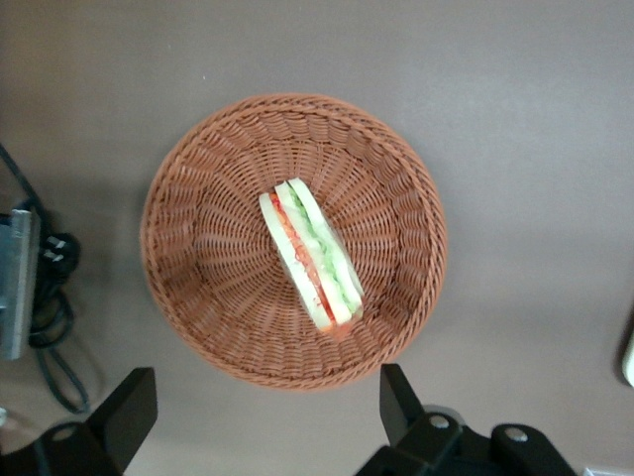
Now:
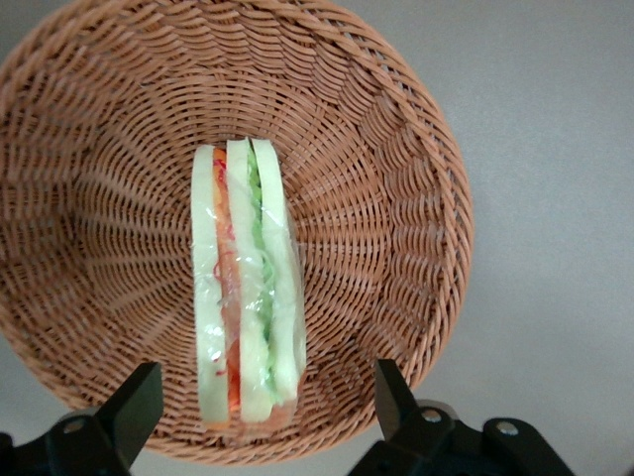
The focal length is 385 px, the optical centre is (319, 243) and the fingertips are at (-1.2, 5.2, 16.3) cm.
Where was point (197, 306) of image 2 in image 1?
[295, 277]
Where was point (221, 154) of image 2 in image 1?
[274, 195]
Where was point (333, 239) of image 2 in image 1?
[356, 221]
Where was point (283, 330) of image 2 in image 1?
[342, 273]
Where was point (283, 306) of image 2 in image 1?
[339, 262]
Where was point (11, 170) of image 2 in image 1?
[164, 248]
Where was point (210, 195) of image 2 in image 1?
[277, 220]
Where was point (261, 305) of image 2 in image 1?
[326, 265]
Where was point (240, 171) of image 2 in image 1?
[289, 201]
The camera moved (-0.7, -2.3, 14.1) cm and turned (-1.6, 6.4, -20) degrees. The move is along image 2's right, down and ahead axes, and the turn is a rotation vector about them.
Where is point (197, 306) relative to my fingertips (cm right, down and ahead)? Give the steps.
In image 1: (295, 277)
Lens distortion: small
Corrected for the turn = (295, 277) rotated by (1.6, -6.4, 20) degrees = (244, 249)
Disparity in y = 249 - 306 = -57 px
Pixels from centre = 249 - 243 = 6 px
Depth = (focal length * move down - pixels from centre * move ahead) / disparity = (385 * (-2.3) - 6 * 14.1) / (-57) = (-885.5 - 84.6) / (-57) = -970.1 / (-57) = 17.0 cm
Right of the camera = (x - centre x) * depth / focal length = (197 - 319) * 17.0 / 385 = -5.4 cm
Down from the camera = (y - centre y) * depth / focal length = (306 - 243) * 17.0 / 385 = 2.8 cm
Offset = (right, down, depth) - fingertips = (-5.4, 2.8, 17.0) - (-1.2, 5.2, 16.3) = (-4.2, -2.4, 0.7) cm
Between the fingers? no
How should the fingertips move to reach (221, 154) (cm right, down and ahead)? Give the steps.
In image 1: (274, 195)
Lens distortion: small
Corrected for the turn = (274, 195) rotated by (1.6, -6.4, 20) degrees = (252, 163)
Disparity in x = 252 - 221 = 31 px
Pixels from centre = 252 - 319 = -67 px
Depth = (focal length * move right - pixels from centre * move ahead) / disparity = (385 * (-0.7) - (-67) * 14.1) / 31 = (-269.5 - (-944.7)) / 31 = 675.2 / 31 = 21.8 cm
Right of the camera = (x - centre x) * depth / focal length = (221 - 319) * 21.8 / 385 = -5.5 cm
Down from the camera = (y - centre y) * depth / focal length = (154 - 243) * 21.8 / 385 = -5.0 cm
Offset = (right, down, depth) - fingertips = (-5.5, -5.0, 21.8) - (-1.2, 5.2, 16.3) = (-4.3, -10.2, 5.5) cm
Between the fingers? no
